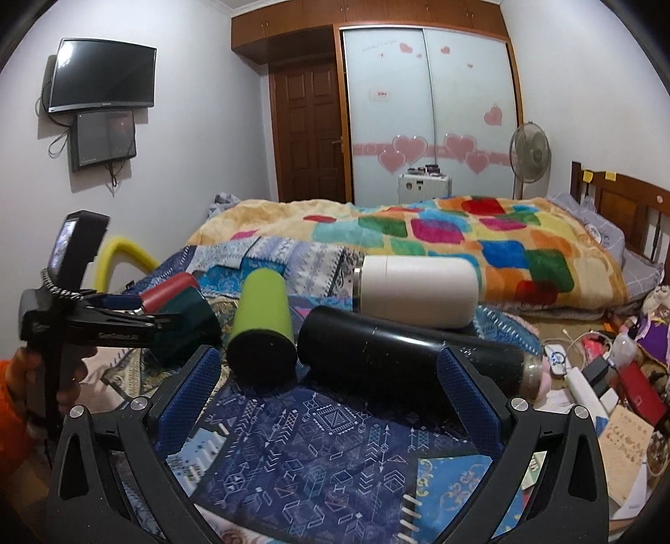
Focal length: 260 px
Work out how far the black flask @ (402, 355) is from the camera's viewpoint. Don't use digits. Eighteen centimetres.
how far is the white flask @ (414, 291) from the colourful blanket @ (460, 238) in real life
Don't use digits. Fifty-four centimetres.
Is the colourful blanket @ (460, 238) further away from the camera than the green cup @ (188, 330)? Yes.
